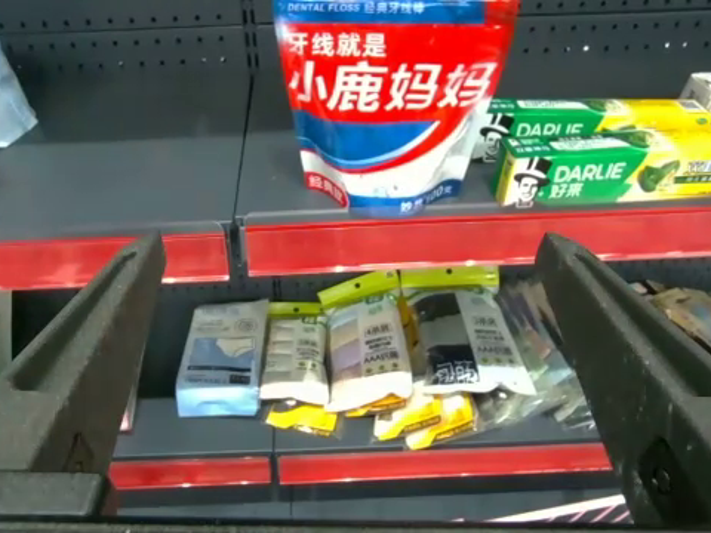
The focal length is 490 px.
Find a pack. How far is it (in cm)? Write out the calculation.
Pixel: (393, 64)
Endpoints: (291, 108), (486, 108)
Size in the image = 486 - 291 = 195 px
Physical size ≈ 13.2 cm
Distance = focal length * physical size / size in the image = 490 * 13.2 / 195 = 33.2 cm
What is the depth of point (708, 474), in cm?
6.8
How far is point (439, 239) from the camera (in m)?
0.375
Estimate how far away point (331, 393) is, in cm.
71.1
